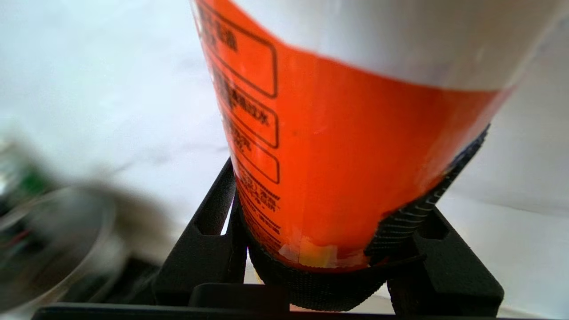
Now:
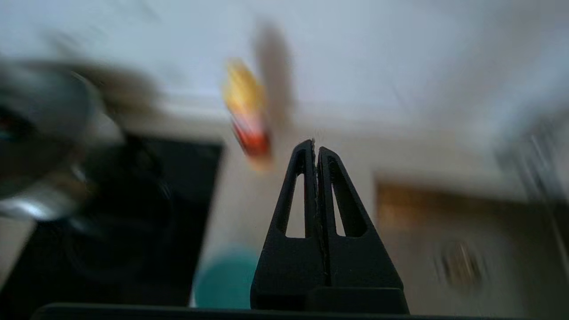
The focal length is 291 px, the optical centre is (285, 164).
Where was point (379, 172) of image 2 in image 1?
out of view
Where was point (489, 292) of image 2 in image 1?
out of view
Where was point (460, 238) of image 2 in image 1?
out of view
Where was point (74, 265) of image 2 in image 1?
out of view
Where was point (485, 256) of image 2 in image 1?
out of view
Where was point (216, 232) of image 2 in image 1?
out of view
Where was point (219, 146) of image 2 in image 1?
hidden
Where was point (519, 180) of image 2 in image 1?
out of view
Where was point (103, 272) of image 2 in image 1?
out of view
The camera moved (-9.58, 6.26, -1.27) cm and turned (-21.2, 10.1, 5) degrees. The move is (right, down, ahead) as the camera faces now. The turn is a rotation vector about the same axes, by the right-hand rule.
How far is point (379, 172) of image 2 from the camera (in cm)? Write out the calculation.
Match in image 1: out of view, so can't triangulate
Depth by eye: about 50.8 cm
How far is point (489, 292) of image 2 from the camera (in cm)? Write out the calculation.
Match in image 1: out of view, so can't triangulate
Depth by eye: about 61.8 cm
